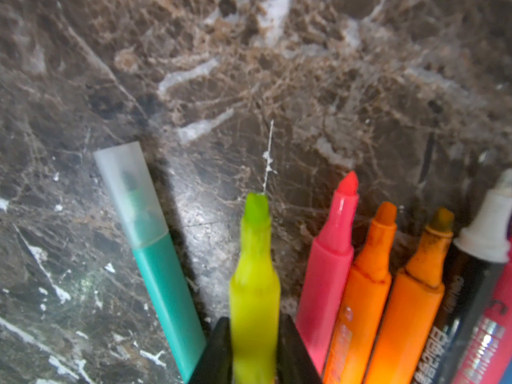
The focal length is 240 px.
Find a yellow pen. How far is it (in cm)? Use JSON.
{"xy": [256, 300], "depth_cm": 7.3}
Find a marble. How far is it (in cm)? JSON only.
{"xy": [423, 86], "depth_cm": 7.7}
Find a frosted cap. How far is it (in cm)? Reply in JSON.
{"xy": [121, 163], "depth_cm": 8.9}
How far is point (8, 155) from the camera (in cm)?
10.0
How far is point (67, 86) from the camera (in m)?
0.089
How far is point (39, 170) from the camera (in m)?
0.101
